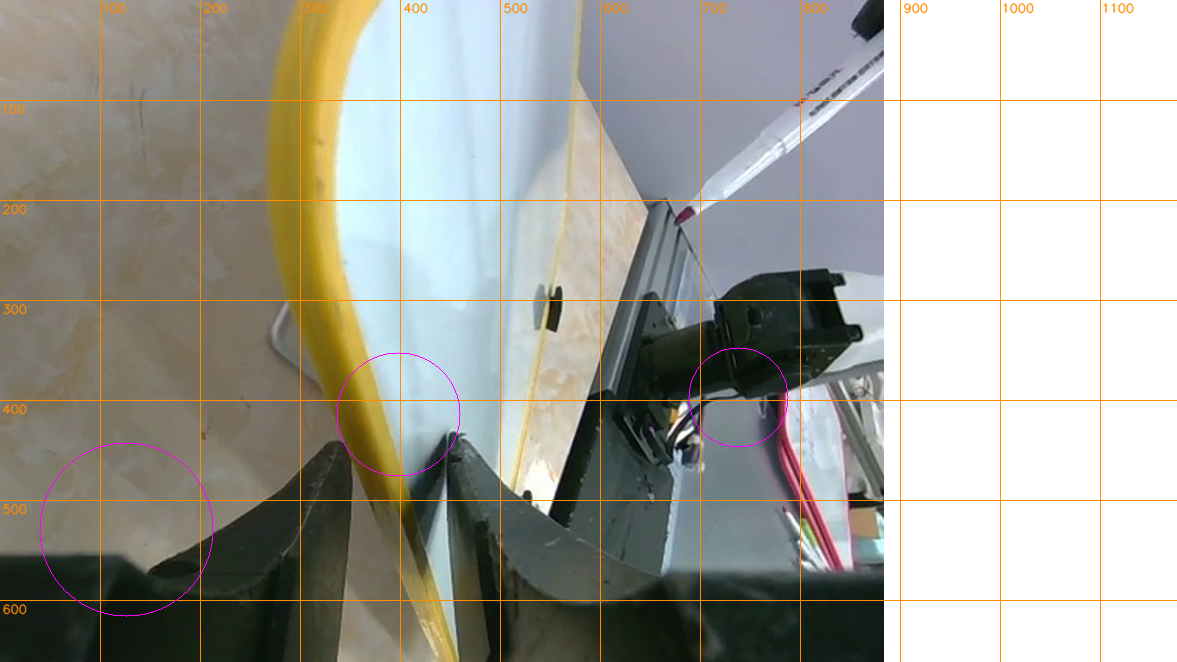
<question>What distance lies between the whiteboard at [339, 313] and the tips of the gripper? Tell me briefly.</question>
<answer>roughly 84 mm</answer>
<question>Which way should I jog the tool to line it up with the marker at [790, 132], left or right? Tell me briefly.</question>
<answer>Easy: right.</answer>
